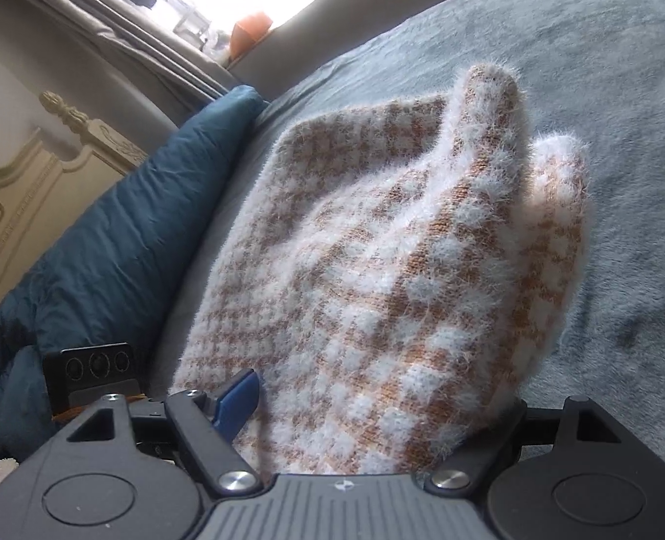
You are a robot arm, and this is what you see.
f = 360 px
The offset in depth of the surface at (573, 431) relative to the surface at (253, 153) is -90.4 centimetres.
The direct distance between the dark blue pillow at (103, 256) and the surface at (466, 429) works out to 89.8 centimetres.
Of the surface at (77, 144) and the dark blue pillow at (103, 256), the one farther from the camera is the surface at (77, 144).
